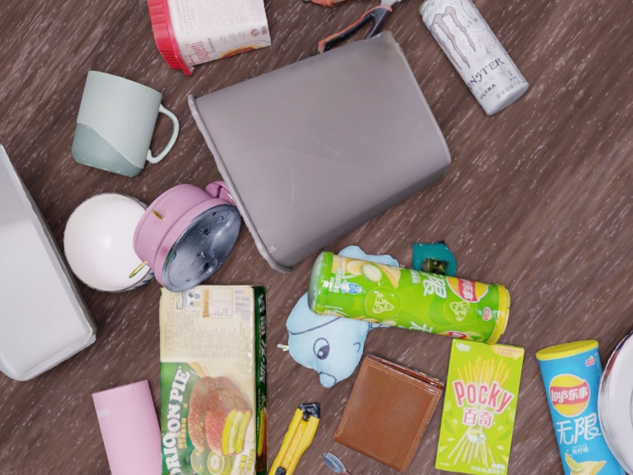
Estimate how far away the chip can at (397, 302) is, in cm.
83.9
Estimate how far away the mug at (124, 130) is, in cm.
89.1
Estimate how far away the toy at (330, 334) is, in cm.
88.4
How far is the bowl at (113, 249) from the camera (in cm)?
89.7
